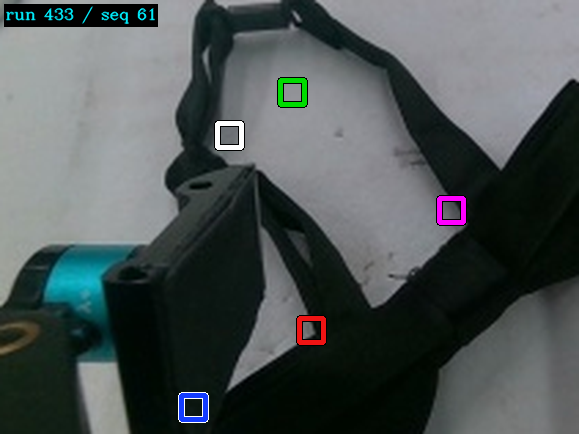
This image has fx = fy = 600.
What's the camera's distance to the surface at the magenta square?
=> About 5.8 in.
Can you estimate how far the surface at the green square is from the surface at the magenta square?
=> ~2.3 in
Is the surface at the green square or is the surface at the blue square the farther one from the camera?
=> I'd go with the surface at the green square.
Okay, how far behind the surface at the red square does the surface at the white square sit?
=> The surface at the white square sits 1.0 in further back.
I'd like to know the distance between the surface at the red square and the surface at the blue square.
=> Around 2.8 in.
